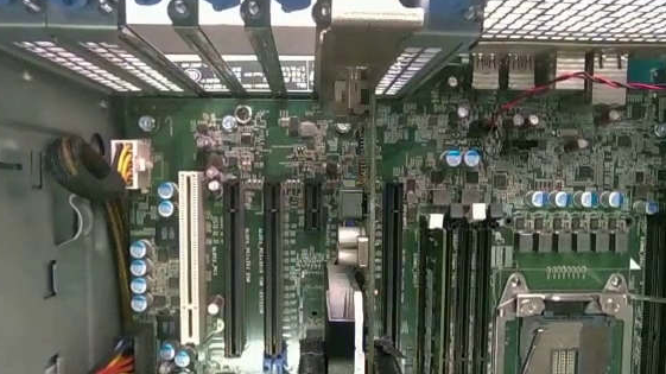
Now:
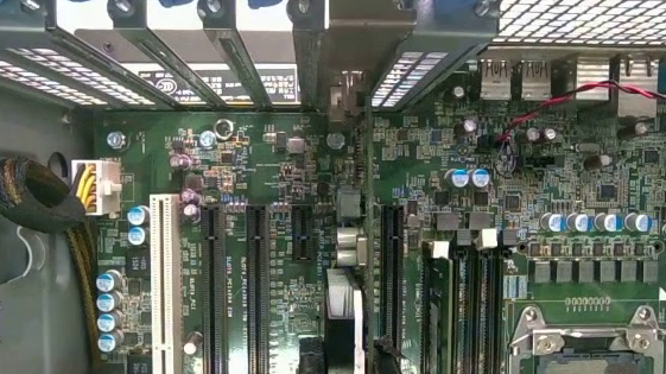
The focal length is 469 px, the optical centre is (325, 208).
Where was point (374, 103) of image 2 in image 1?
[378, 92]
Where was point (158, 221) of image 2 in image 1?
[186, 195]
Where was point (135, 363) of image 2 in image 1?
[164, 322]
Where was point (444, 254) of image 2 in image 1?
[439, 225]
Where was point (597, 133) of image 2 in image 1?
[576, 120]
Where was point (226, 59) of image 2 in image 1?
[256, 52]
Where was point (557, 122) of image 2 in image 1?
[540, 110]
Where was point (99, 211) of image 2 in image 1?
[135, 186]
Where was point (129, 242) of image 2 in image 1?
[159, 214]
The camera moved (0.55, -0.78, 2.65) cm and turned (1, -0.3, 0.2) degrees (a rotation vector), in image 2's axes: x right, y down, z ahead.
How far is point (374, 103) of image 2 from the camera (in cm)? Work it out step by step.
In image 1: (378, 92)
Lens distortion: small
With the camera's turn undone = (378, 92) rotated by (-1, 0.3, -0.2) degrees = (380, 100)
Parallax in x = 380 - 374 = 6 px, too small to triangulate
Depth by eye: about 19.5 cm
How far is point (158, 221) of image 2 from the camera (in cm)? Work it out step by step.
In image 1: (186, 195)
Lens distortion: small
With the camera's turn undone = (186, 195) rotated by (-1, 0.3, -0.2) degrees = (189, 204)
Parallax in x = 189 - 158 = 31 px
Pixels from centre = 189 - 325 = -136 px
Depth = (focal length * move right - pixels from centre * move ahead) / parallax = (469 * 0.55 - (-136) * 2.65) / 31 = (257.95 - (-360.4)) / 31 = 618.35 / 31 = 19.9 cm
